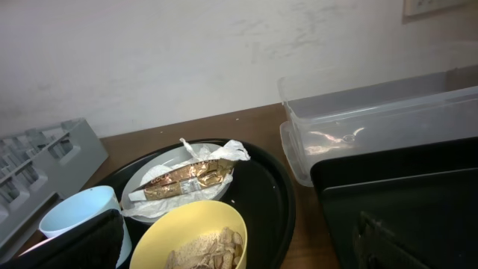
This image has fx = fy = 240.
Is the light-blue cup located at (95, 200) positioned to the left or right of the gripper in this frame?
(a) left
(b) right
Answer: a
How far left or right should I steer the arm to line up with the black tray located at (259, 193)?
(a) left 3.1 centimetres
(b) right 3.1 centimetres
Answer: b
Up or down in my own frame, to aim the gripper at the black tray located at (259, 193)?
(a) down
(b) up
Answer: a
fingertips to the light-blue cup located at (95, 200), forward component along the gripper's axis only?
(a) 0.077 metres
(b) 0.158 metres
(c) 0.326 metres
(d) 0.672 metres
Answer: b
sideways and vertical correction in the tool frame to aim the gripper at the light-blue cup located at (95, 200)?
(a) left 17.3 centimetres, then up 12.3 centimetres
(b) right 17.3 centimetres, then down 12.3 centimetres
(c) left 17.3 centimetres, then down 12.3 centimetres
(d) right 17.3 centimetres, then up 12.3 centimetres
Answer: c
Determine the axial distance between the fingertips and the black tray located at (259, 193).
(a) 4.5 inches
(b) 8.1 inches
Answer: b
